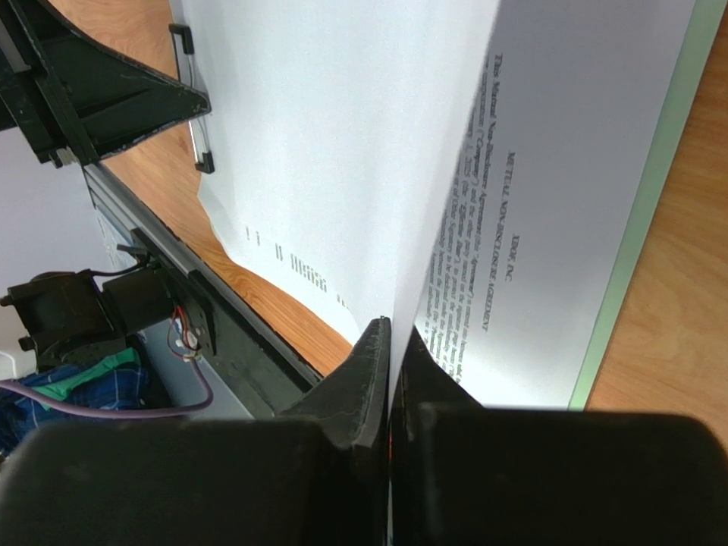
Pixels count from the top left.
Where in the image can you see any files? (345, 148)
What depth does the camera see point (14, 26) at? approx. 24.0 centimetres
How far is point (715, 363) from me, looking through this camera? approx. 13.5 centimetres
